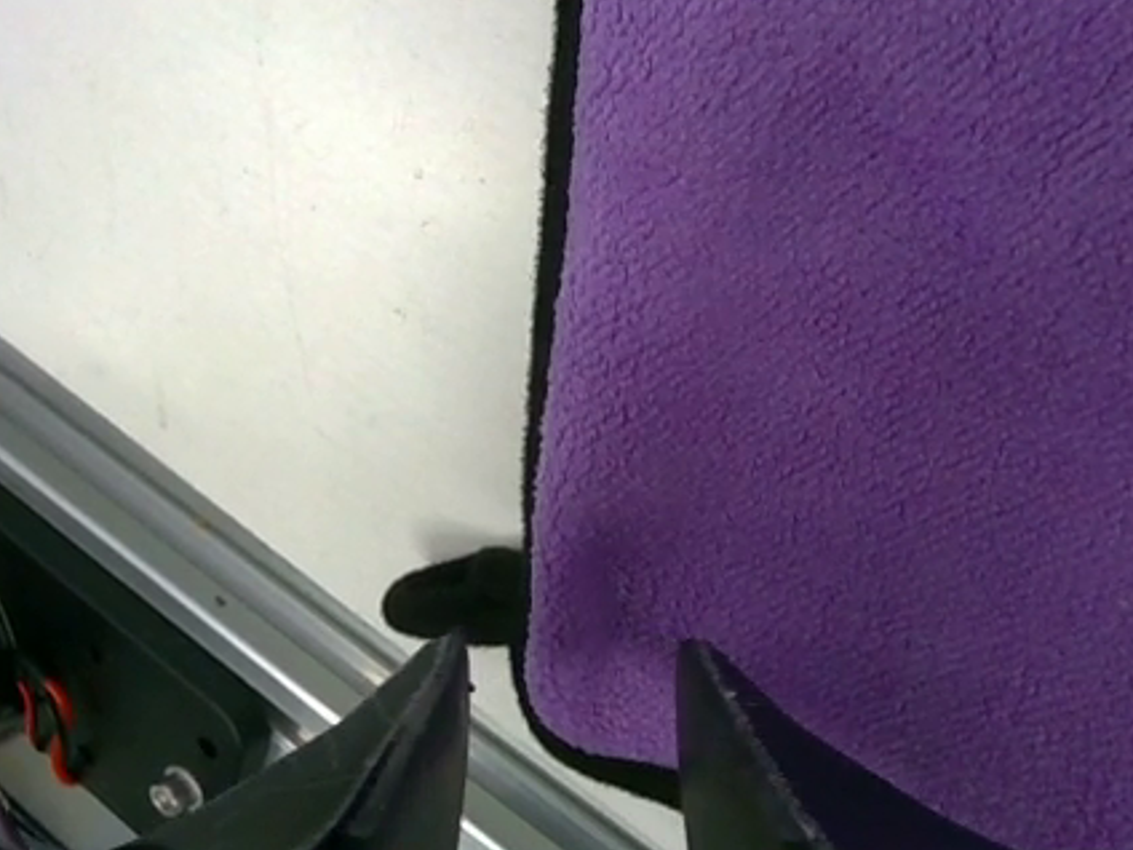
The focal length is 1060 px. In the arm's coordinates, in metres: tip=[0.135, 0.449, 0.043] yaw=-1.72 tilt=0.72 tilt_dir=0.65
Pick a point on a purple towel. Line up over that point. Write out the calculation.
Purple towel: at (982, 359)
Spot straight below the gripper: (651, 601)
Gap right in the picture ≈ 0.044 m
Gap up in the picture ≈ 0.044 m
Picture right, in the arm's axes = (cos(yaw), sin(yaw)) = (cos(-1.72), sin(-1.72)) = (-0.149, -0.989)
Picture up, in the arm's axes = (-sin(yaw), cos(yaw)) = (0.989, -0.149)
Move = gap right * picture right + gap up * picture up = 0.044 * (-0.149, -0.989) + 0.044 * (0.989, -0.149) = (0.037, -0.050) m
Target = tip + move = (0.135, 0.449) + (0.037, -0.050) = (0.172, 0.399) m
Length of the move = sqrt(0.037^2 + (-0.050)^2) = 0.062 m
Lined up before the move (within 0.02 m)? 0.062 >= 0.02, so no
